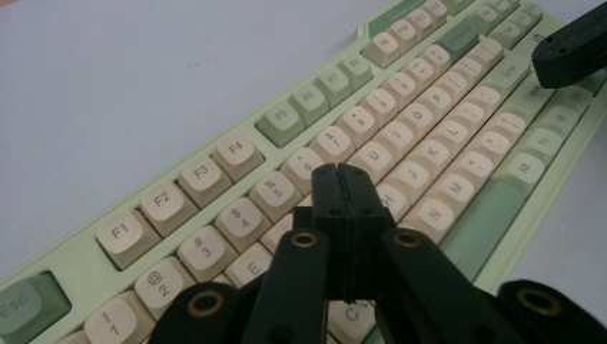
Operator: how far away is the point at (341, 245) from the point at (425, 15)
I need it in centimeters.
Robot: 19.2
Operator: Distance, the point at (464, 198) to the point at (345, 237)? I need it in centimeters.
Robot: 9.1
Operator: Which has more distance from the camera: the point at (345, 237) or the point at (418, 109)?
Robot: point at (418, 109)
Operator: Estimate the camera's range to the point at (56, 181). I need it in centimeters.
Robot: 17.4
